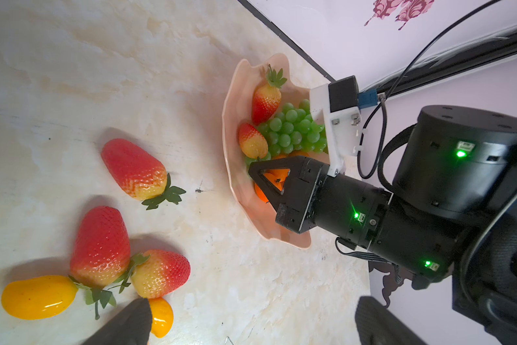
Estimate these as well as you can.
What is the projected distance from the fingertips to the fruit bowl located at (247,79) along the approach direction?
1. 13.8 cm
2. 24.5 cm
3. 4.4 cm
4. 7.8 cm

2

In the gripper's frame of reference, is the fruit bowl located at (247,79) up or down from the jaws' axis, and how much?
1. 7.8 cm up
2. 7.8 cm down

1

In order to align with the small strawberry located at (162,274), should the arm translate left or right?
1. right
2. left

2

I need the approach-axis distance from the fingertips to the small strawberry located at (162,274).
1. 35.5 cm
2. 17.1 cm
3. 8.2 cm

3

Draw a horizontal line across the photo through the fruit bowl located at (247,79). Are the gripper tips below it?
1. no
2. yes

2

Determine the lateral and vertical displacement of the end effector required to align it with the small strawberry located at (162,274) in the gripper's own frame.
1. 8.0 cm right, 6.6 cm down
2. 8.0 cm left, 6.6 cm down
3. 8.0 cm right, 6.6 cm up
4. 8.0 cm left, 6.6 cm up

2

